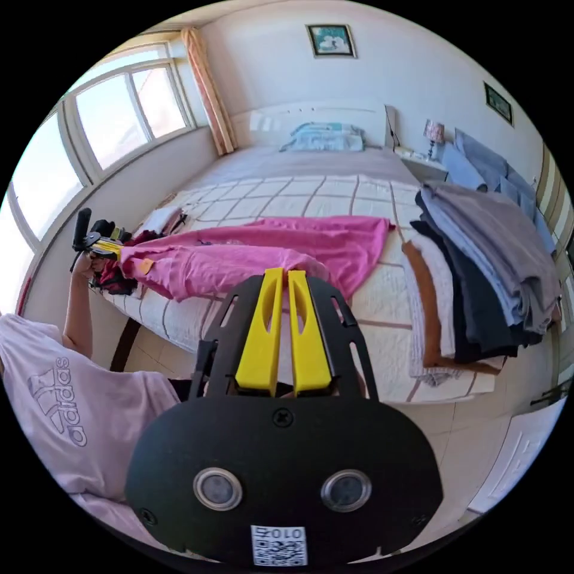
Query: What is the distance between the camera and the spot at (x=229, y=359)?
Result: approximately 0.066 m
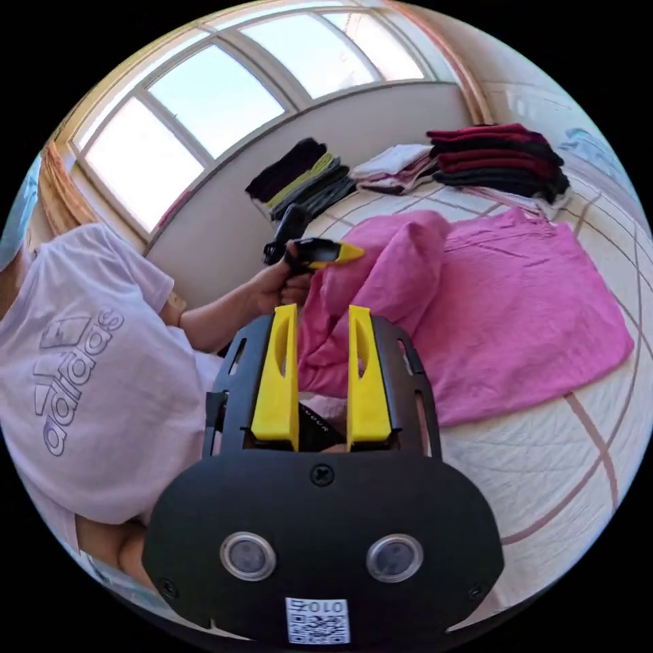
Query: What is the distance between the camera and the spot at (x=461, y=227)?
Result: approximately 0.251 m
